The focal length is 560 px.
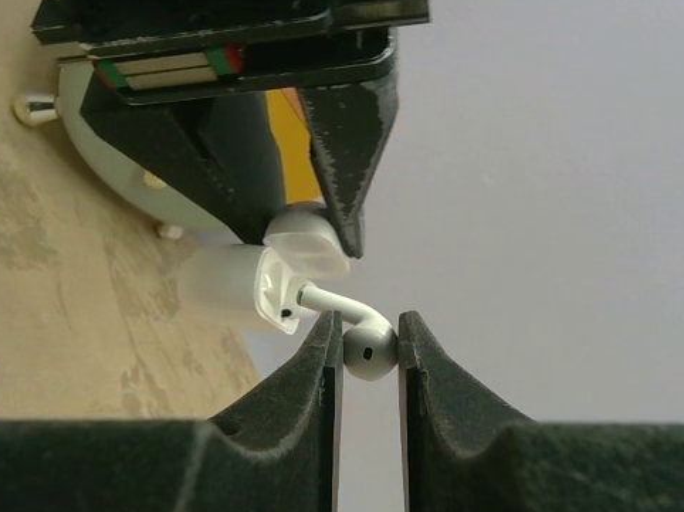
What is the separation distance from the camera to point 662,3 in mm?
537

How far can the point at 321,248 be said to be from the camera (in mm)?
167

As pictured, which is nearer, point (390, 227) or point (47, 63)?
point (47, 63)

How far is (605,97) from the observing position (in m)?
0.55

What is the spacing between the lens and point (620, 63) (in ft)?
1.79

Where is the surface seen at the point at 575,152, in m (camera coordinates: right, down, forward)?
(0.239, -0.106, 0.556)

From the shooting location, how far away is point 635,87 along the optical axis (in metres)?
0.54

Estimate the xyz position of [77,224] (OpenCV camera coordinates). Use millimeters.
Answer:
(-195, -23, 422)

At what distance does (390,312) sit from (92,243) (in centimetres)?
30.1

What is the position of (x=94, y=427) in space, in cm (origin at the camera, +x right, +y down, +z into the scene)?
(-1.5, 1.1, 3.5)

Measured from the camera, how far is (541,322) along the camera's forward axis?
56.6cm

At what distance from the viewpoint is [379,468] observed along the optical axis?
601 mm

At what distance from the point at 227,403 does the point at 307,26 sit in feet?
1.47

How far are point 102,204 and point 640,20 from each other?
538mm

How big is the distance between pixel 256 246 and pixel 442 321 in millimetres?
449

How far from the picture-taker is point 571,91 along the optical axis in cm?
55.6

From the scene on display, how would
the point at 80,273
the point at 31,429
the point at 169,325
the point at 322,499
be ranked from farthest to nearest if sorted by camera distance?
1. the point at 169,325
2. the point at 80,273
3. the point at 322,499
4. the point at 31,429

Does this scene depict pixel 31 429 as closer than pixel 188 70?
Yes

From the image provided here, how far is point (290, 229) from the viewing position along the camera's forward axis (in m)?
0.16

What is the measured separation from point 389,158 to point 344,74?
1.608 ft

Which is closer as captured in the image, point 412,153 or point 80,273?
point 80,273

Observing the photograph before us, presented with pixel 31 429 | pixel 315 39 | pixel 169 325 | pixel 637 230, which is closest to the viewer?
pixel 31 429

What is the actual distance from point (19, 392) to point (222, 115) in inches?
9.59
